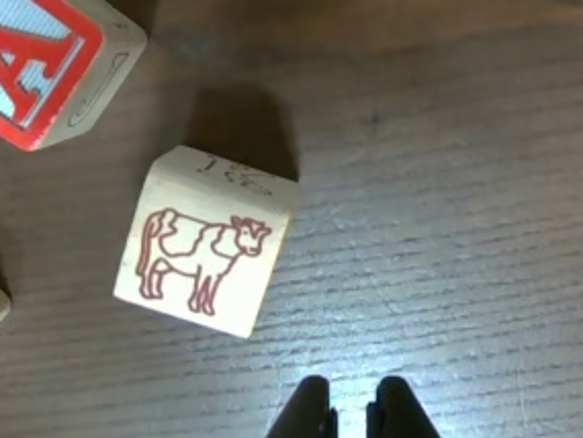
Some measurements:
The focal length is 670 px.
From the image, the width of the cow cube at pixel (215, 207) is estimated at 30 mm.
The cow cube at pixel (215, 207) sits 134 mm from the camera.
